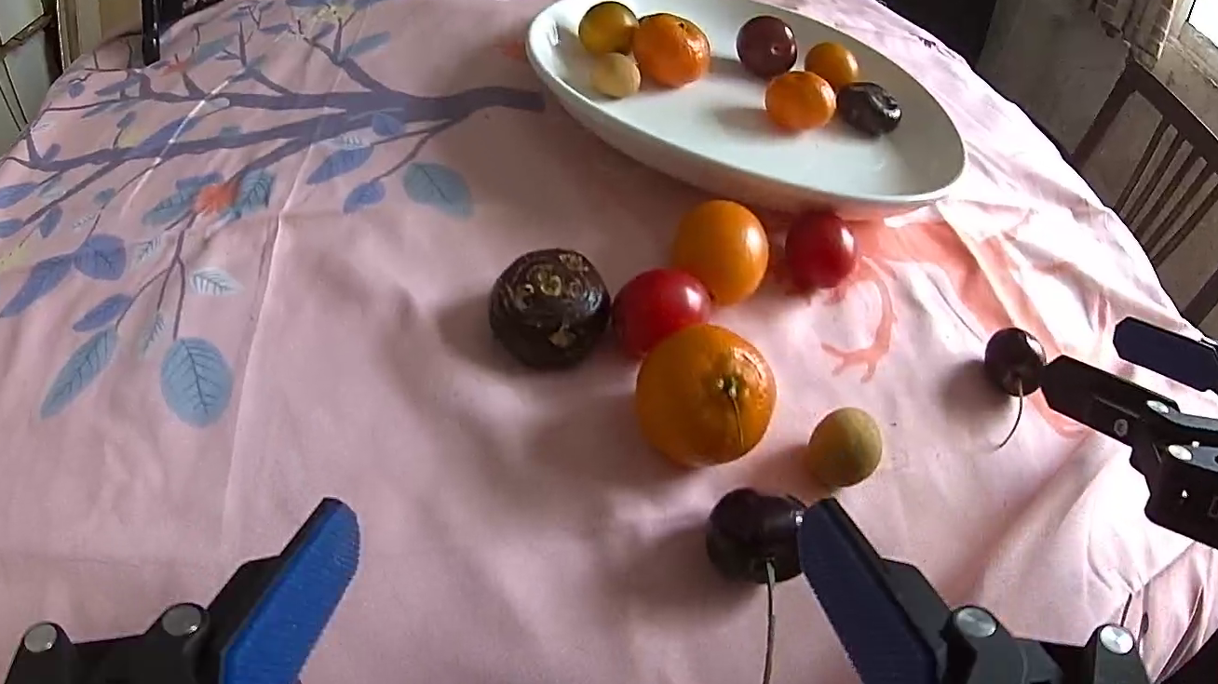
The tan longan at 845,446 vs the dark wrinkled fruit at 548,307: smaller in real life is the tan longan.
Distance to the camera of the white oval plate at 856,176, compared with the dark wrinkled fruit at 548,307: farther.
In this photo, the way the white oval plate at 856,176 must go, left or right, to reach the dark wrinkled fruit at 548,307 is left.
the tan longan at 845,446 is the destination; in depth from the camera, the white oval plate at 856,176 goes closer
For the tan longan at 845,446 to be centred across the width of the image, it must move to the left.
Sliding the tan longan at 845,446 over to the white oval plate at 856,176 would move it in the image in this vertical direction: up.
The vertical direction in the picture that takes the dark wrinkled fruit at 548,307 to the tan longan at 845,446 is down.
